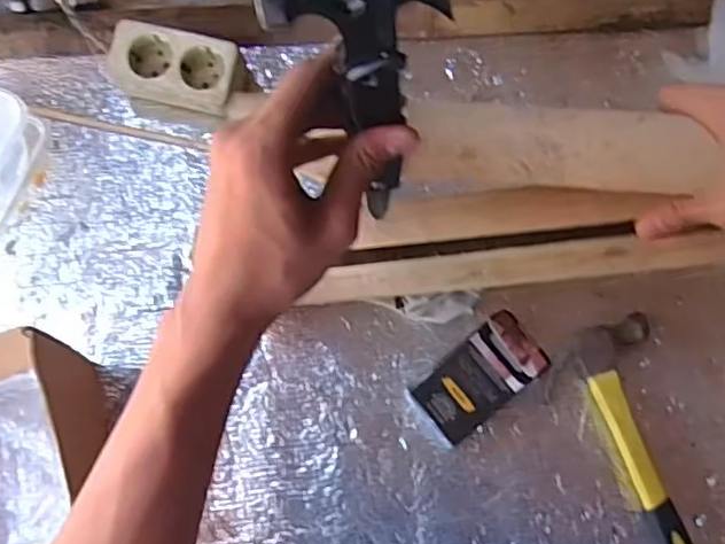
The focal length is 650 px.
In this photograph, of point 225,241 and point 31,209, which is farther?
point 31,209

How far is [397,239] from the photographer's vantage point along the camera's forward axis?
0.45m

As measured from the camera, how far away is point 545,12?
59.6 centimetres

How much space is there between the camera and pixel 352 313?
1.721 feet

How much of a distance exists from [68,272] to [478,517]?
0.38 m

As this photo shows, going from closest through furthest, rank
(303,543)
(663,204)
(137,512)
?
1. (137,512)
2. (663,204)
3. (303,543)

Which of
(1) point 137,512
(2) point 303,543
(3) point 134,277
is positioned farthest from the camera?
(3) point 134,277

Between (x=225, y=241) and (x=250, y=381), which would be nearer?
(x=225, y=241)

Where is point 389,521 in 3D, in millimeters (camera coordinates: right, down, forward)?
(20, 181, 474)

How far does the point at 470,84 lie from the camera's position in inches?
23.23

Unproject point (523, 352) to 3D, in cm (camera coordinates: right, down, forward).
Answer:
(12.2, 6.1, 49.4)

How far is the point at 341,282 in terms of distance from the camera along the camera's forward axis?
457mm

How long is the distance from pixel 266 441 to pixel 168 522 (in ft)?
0.68

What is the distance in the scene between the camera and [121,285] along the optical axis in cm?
53.5

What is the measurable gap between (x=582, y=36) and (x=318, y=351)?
1.250ft

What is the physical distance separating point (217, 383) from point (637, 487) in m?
0.33

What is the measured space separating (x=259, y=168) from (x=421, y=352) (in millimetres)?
273

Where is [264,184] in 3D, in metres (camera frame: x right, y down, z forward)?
(-0.043, -0.039, 0.287)

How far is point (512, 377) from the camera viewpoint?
490 mm

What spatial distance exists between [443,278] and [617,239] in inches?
4.74

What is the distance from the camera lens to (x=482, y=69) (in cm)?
59.3

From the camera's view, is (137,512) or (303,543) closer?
(137,512)

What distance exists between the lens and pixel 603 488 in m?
0.48
